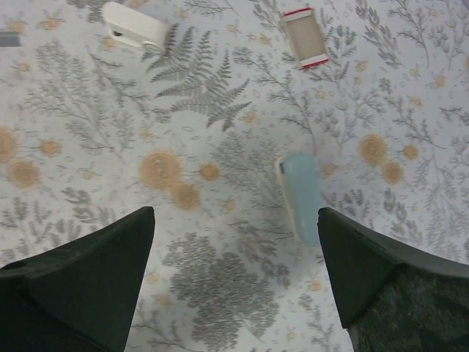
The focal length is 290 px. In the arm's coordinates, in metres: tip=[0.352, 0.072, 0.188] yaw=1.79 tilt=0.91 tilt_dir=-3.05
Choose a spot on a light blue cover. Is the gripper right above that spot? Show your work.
Light blue cover: at (298, 168)
Where the gripper would land: (211, 200)
Error right in the picture ≈ 0.088 m
Error up in the picture ≈ 0.035 m
Picture right, in the arm's axes = (cos(yaw), sin(yaw)) = (cos(1.79), sin(1.79)) = (-0.217, 0.976)
Picture up, in the arm's axes = (-sin(yaw), cos(yaw)) = (-0.976, -0.217)
Move = error right * picture right + error up * picture up = 0.088 * (-0.217, 0.976) + 0.035 * (-0.976, -0.217) = (-0.053, 0.078) m
Goal = tip + move = (0.352, 0.072) + (-0.053, 0.078) = (0.299, 0.150) m
Length of the move = sqrt((-0.053)^2 + 0.078^2) = 0.094 m
Lined up (within 0.02 m)? 0.094 >= 0.02, so no
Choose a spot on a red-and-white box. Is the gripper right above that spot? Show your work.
Red-and-white box: at (302, 28)
Where the gripper would land: (211, 200)
Error right in the picture ≈ 0.110 m
Error up in the picture ≈ 0.209 m
Picture right, in the arm's axes = (cos(yaw), sin(yaw)) = (cos(1.79), sin(1.79)) = (-0.217, 0.976)
Picture up, in the arm's axes = (-sin(yaw), cos(yaw)) = (-0.976, -0.217)
Move = error right * picture right + error up * picture up = 0.110 * (-0.217, 0.976) + 0.209 * (-0.976, -0.217) = (-0.228, 0.062) m
Goal = tip + move = (0.352, 0.072) + (-0.228, 0.062) = (0.124, 0.134) m
Length of the move = sqrt((-0.228)^2 + 0.062^2) = 0.236 m
Lined up (within 0.02 m)? 0.236 >= 0.02, so no
